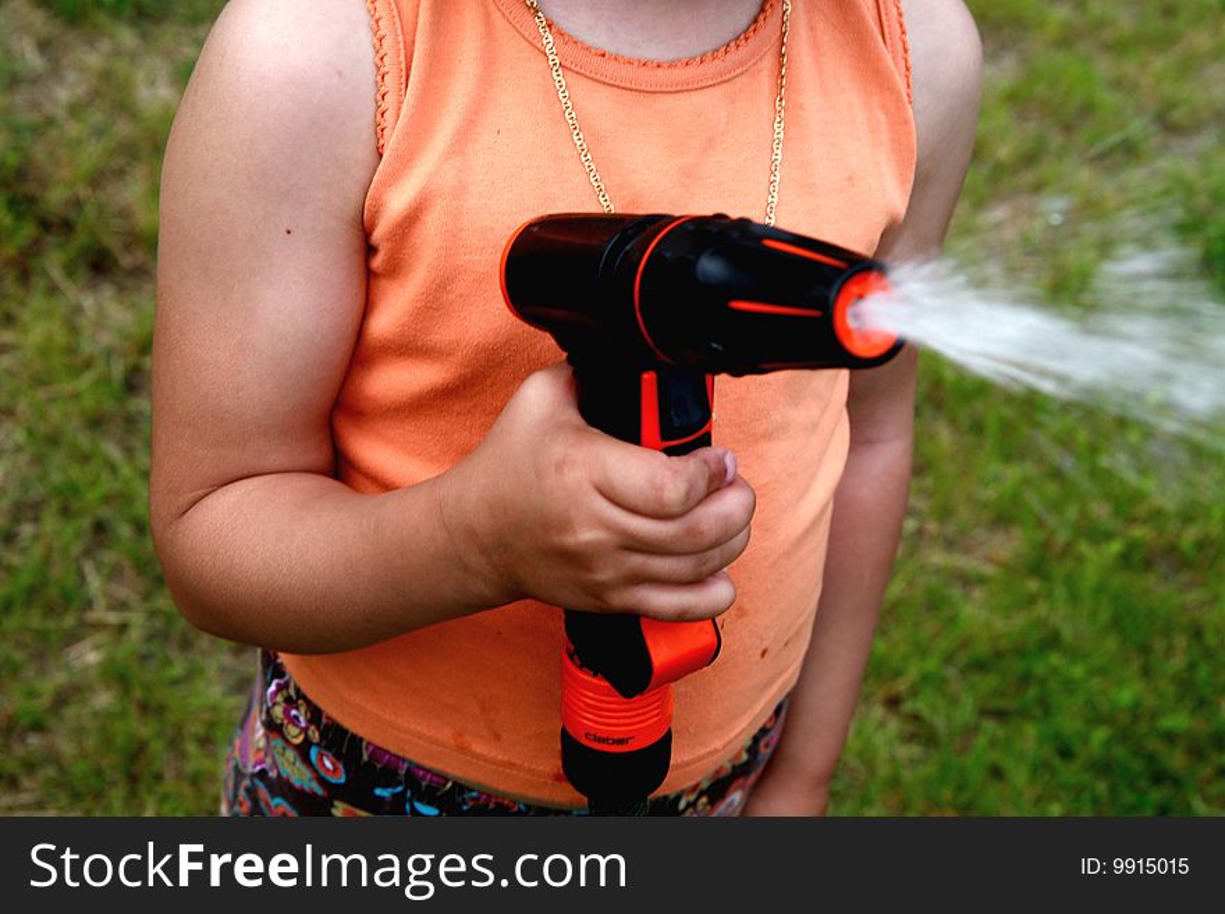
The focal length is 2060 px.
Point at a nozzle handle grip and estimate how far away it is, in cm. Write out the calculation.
Position in the image: (674, 434)
Edges: (641, 693), (646, 367)
Apparent size = √((646 − 641)² + (693 − 367)²) = 326 px
Actual size ≈ 11.6 cm
Depth = focal length × actual size ÷ apparent size = 2060 × 11.6 ÷ 326 = 73.3 cm
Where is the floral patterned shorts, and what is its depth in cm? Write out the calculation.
Position in the image: (397, 785)
Edges: (226, 760), (748, 789)
Apparent size = √((748 − 226)² + (789 − 760)²) = 523 px
Actual size ≈ 23.9 cm
Depth = focal length × actual size ÷ apparent size = 2060 × 23.9 ÷ 523 = 94.1 cm
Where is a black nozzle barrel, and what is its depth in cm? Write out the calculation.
Position in the image: (695, 292)
Edges: (503, 270), (895, 334)
Apparent size = √((895 − 503)² + (334 − 270)²) = 397 px
Actual size ≈ 13.1 cm
Depth = focal length × actual size ÷ apparent size = 2060 × 13.1 ÷ 397 = 68.0 cm
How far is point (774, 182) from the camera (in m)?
0.833
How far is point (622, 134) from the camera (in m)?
0.805
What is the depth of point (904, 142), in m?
0.870
